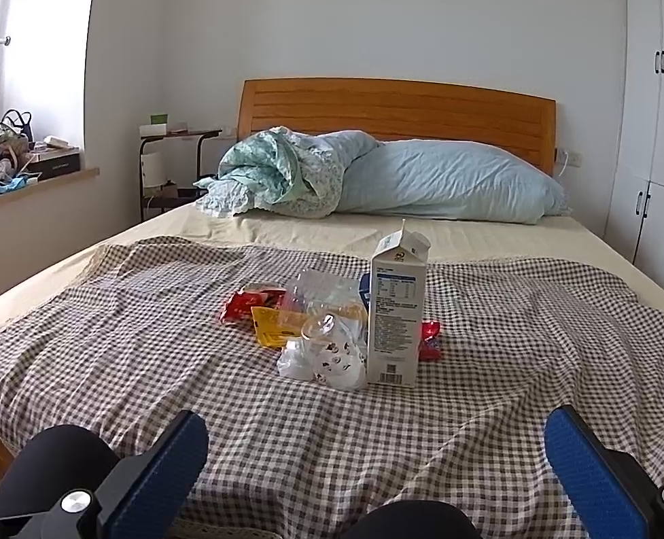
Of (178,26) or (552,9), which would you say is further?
(178,26)

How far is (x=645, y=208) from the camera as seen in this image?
65.03 inches

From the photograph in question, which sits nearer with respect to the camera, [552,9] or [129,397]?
[129,397]

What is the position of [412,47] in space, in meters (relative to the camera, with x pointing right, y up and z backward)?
(0.409, 1.231, -2.048)

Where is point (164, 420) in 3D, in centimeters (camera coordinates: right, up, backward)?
(-21.3, -18.3, -46.9)

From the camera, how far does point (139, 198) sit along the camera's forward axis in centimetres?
225.1

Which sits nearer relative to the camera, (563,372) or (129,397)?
(129,397)

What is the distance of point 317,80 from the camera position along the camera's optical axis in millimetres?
2164

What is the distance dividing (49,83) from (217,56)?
102.0 centimetres

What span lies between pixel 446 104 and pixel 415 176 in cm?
76.9

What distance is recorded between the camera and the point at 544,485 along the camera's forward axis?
365mm

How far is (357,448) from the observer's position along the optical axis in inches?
17.63

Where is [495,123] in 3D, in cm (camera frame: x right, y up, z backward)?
(85.3, 79.3, -201.8)

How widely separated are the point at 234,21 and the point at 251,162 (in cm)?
129.3

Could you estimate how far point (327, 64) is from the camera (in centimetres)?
216.3

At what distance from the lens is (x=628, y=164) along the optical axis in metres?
1.846

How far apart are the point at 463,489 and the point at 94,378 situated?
52.3cm

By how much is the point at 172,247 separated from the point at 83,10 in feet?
5.299

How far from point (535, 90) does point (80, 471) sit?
2459 mm

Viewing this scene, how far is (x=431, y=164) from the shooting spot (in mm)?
1583

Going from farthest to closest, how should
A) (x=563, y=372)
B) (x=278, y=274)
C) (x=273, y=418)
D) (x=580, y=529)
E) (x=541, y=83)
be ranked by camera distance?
(x=541, y=83), (x=278, y=274), (x=563, y=372), (x=273, y=418), (x=580, y=529)

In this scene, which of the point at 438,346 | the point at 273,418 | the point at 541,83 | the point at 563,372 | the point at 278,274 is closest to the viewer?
the point at 273,418

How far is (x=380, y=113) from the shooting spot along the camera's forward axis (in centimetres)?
212.6
